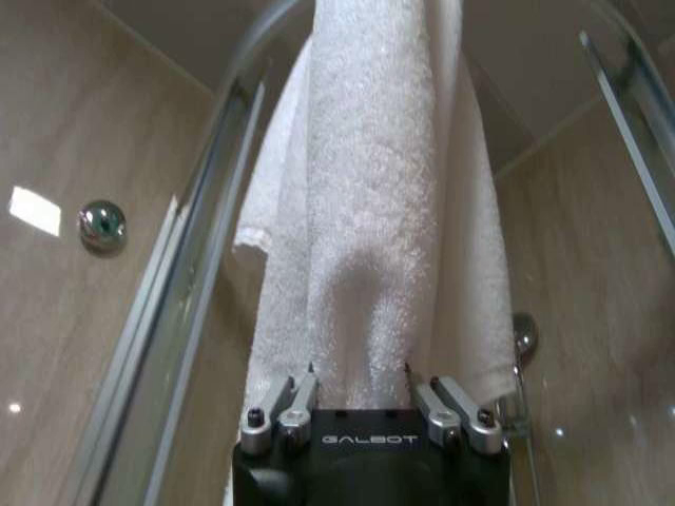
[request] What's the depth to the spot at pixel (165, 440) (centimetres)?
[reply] about 32.7 centimetres
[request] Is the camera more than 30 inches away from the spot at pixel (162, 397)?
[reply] no
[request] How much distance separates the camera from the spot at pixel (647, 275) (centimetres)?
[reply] about 78.1 centimetres
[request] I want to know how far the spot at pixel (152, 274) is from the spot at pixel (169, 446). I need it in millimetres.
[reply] about 521 millimetres
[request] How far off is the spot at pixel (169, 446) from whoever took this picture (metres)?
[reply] about 0.329 metres
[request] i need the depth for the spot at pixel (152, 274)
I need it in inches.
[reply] about 30.2 inches
